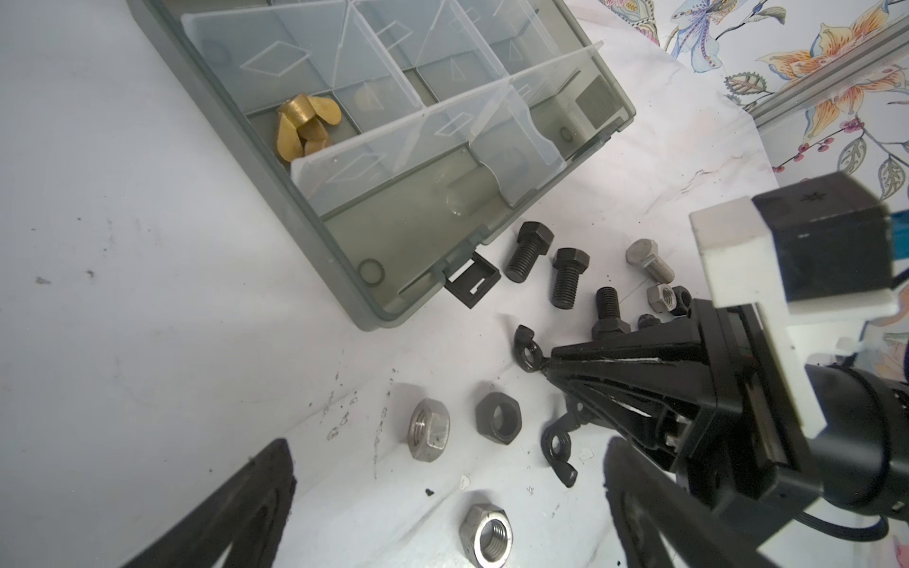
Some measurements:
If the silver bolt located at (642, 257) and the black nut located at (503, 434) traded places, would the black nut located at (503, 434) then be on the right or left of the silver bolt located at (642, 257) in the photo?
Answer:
Right
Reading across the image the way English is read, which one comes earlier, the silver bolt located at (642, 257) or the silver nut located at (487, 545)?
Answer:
The silver nut
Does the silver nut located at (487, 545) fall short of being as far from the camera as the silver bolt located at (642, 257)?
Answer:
Yes
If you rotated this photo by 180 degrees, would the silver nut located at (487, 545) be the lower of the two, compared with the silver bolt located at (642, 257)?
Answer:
No
